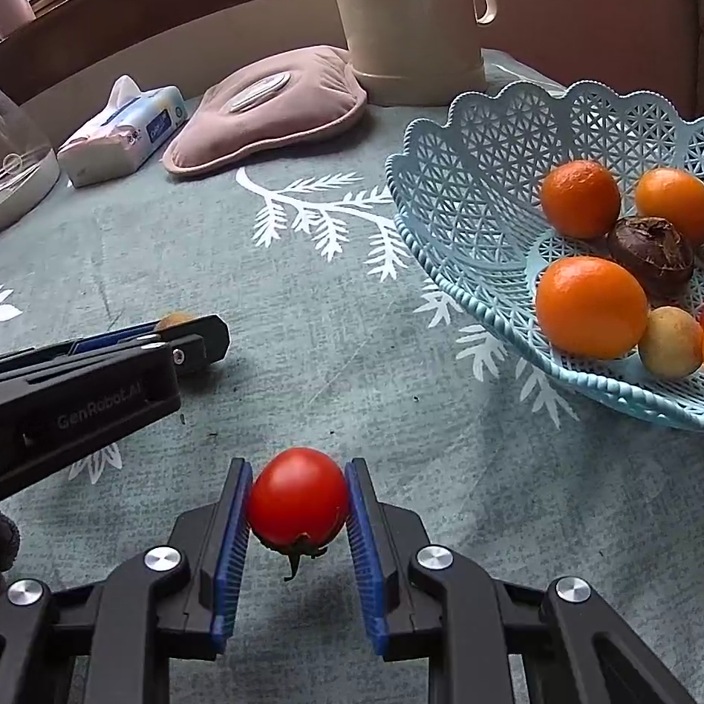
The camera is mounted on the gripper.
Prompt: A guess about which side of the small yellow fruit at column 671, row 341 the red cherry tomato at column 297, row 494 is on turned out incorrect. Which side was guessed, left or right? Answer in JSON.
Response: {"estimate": "right"}

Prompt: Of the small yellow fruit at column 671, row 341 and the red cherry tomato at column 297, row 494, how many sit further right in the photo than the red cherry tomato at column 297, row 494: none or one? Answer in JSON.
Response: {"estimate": "one"}

